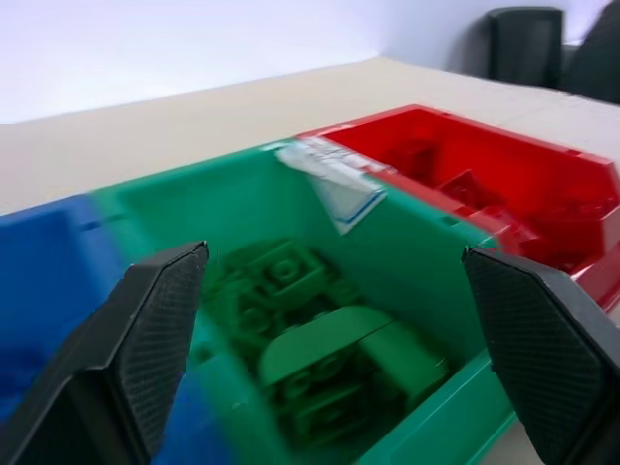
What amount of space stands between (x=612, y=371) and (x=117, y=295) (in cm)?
8.0

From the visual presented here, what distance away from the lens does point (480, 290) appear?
92 millimetres

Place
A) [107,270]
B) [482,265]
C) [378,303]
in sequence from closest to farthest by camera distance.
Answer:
[482,265] < [107,270] < [378,303]

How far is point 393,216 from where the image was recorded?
19.0cm

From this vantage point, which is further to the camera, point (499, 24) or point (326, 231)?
point (499, 24)

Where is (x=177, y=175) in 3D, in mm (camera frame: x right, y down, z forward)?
(-70, -31, 201)

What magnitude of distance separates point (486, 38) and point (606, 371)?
1.10 meters

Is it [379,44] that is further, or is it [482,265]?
[379,44]

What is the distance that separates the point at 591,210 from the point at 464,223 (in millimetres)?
114

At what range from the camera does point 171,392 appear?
7.5cm

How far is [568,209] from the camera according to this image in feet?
0.78

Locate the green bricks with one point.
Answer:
(310, 339)

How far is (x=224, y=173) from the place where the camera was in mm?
221

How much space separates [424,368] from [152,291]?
0.13 meters

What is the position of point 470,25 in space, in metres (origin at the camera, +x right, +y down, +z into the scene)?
(0.386, -0.501, 0.905)

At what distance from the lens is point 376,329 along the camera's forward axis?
17.8 centimetres

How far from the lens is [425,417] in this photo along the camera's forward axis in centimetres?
10.9

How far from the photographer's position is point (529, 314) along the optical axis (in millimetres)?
72
